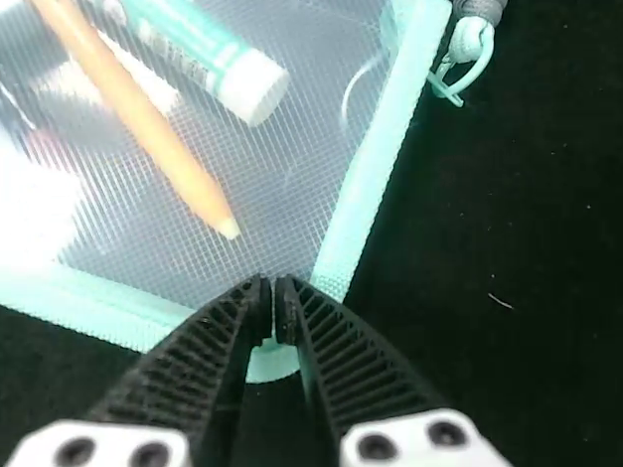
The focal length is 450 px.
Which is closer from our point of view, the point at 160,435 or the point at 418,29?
the point at 160,435

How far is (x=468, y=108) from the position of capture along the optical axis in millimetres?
162

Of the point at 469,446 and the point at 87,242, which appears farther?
the point at 87,242

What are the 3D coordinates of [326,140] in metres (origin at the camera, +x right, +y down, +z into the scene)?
(0.005, -0.031, 0.151)

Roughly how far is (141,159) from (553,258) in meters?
0.142

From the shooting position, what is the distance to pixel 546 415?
149 millimetres

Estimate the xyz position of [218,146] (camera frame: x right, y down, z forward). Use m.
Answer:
(-0.031, -0.029, 0.148)

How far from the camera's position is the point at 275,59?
15.0cm

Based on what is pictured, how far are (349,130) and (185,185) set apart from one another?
5.7 centimetres

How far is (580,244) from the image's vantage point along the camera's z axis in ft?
0.515

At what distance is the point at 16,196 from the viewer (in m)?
0.145

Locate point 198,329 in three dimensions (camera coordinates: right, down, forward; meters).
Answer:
(-0.027, 0.023, 0.107)

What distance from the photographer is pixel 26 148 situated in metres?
0.145

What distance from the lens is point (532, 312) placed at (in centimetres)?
15.3

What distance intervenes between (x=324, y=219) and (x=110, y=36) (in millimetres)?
98

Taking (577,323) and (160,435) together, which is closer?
(160,435)

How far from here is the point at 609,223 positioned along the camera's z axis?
0.158m

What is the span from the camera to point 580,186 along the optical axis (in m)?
0.160

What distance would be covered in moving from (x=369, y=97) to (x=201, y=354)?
99 mm

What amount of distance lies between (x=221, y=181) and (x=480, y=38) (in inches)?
4.01

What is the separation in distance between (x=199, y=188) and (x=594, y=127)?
14.1 centimetres
